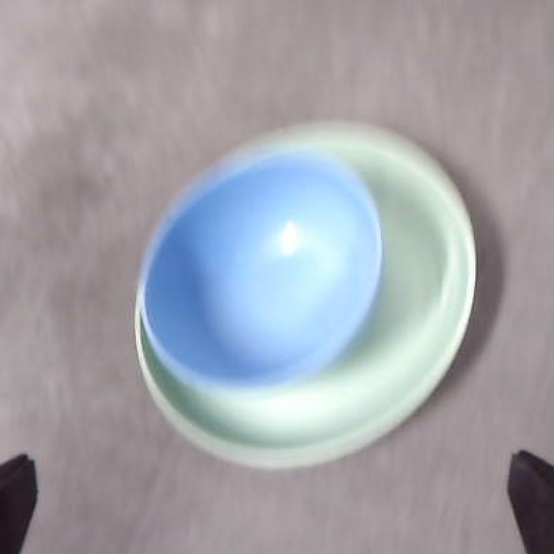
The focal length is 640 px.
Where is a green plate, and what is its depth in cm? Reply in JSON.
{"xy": [315, 420], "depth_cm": 34.9}
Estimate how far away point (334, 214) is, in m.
0.379
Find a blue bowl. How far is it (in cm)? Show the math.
Position in the image: (262, 271)
Edges: (261, 156), (261, 385)
Size in pixels = 385 - 156 = 229 px
Physical size ≈ 12.8 cm
Depth = focal length · physical size / size in pixels = 640 · 12.8 / 229 = 35.8 cm
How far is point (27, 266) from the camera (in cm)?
47.9
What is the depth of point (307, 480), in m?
0.340
